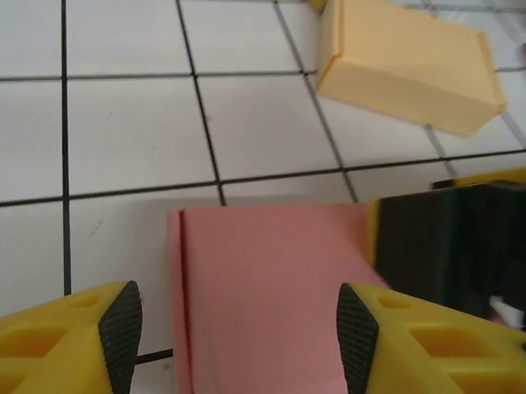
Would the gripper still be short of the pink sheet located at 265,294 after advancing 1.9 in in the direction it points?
yes
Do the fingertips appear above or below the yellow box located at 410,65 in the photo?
below
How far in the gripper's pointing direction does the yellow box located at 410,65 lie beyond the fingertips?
about 0.255 m
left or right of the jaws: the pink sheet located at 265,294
right
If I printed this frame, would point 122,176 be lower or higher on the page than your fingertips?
higher
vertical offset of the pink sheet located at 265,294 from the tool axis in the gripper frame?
0.062 m down
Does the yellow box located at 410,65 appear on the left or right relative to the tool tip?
right
